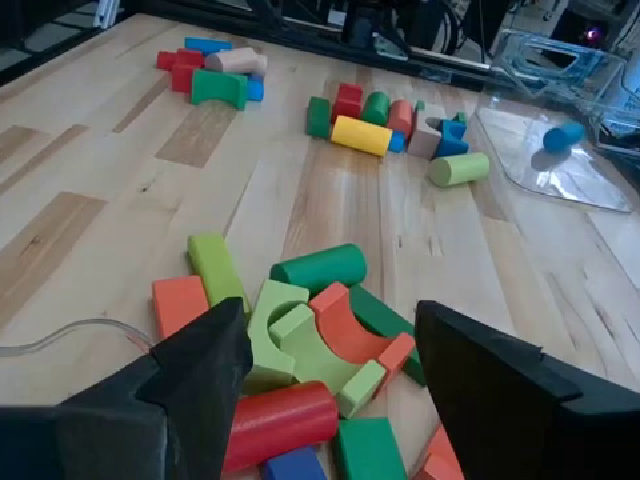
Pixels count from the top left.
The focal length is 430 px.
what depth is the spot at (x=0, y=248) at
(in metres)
0.266 metres.
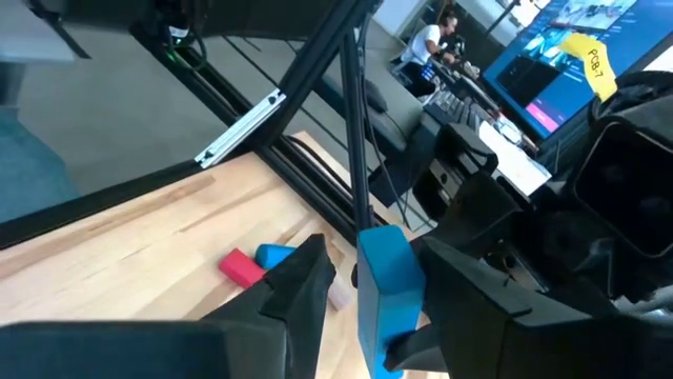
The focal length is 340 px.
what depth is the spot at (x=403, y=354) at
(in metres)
0.114 metres.
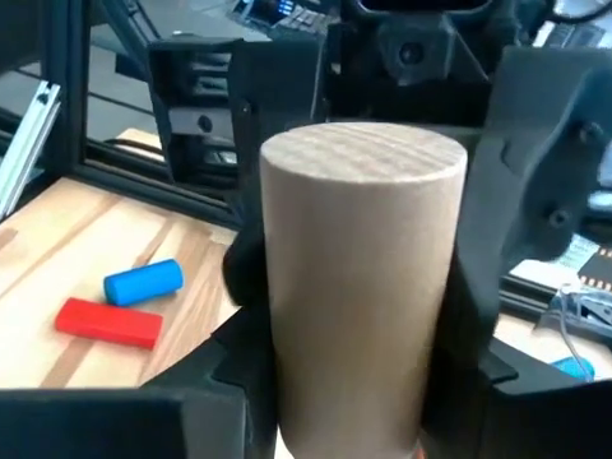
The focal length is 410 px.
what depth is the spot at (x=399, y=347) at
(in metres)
0.068 metres.
